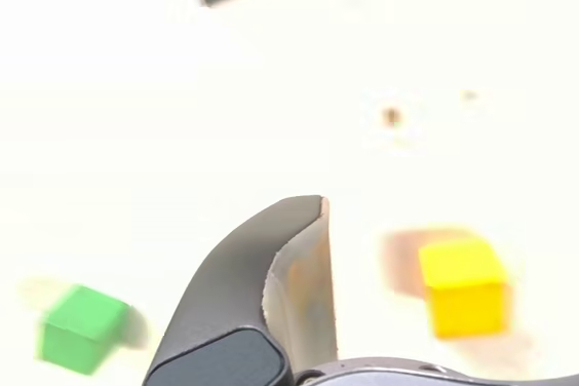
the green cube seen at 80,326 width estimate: 49 mm
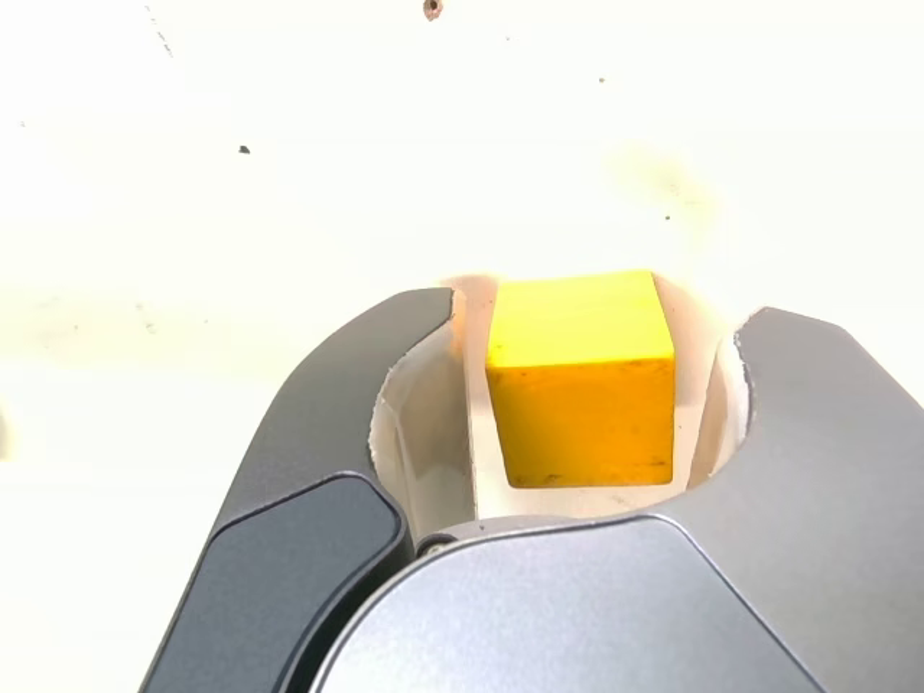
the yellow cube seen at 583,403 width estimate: 38 mm
